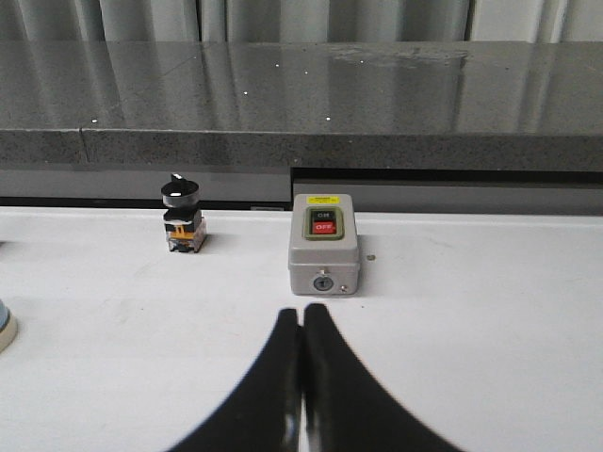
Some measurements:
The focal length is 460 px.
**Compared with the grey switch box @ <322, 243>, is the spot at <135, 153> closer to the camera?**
No.

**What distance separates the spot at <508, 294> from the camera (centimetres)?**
Approx. 39.5 cm.

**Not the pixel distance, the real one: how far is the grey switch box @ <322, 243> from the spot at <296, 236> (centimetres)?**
Approx. 2.5 cm.

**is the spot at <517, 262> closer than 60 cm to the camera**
Yes.

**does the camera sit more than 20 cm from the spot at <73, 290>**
Yes.

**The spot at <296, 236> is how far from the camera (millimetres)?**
Approx. 390 mm.

